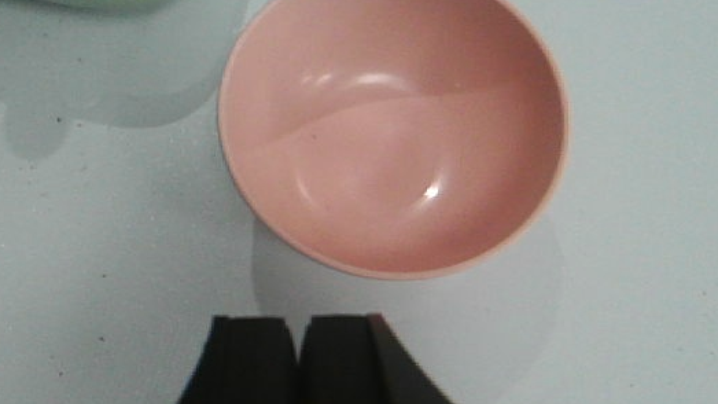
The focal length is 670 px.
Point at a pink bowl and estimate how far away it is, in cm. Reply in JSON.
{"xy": [394, 105], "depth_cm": 29.9}
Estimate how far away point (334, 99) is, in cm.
29.7
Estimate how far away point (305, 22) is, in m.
0.282
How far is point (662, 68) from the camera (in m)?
0.329
